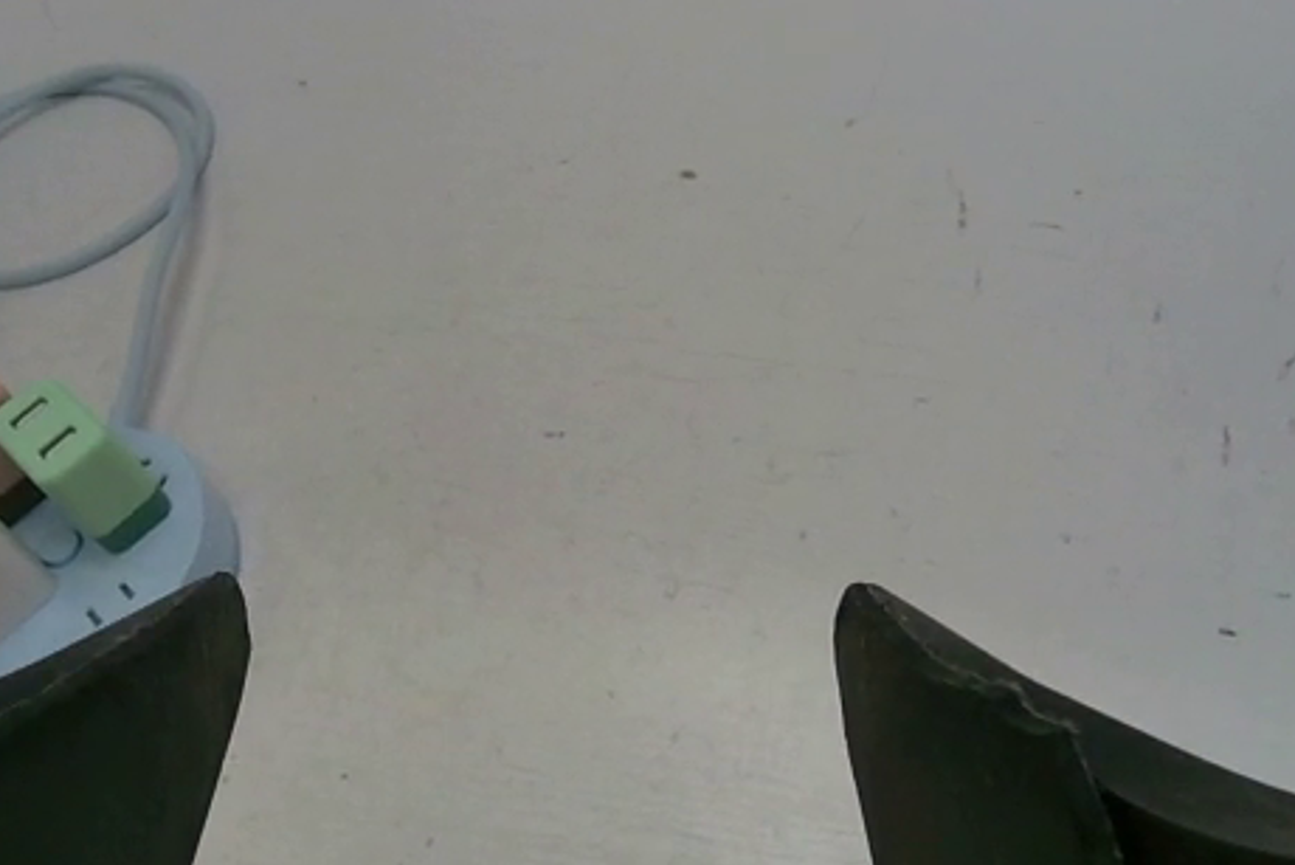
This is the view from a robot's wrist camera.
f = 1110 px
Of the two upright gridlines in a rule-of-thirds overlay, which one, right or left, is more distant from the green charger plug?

right

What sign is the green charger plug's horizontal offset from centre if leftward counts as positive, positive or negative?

positive

